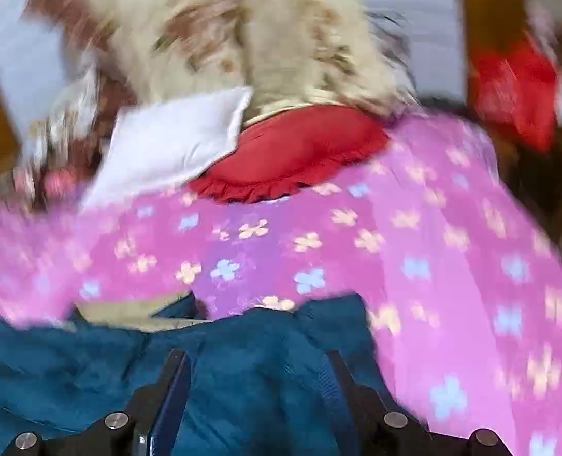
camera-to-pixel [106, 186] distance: 69.0 centimeters
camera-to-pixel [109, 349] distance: 24.6 centimeters
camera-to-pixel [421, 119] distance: 73.3 centimeters
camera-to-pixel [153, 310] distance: 32.1 centimeters
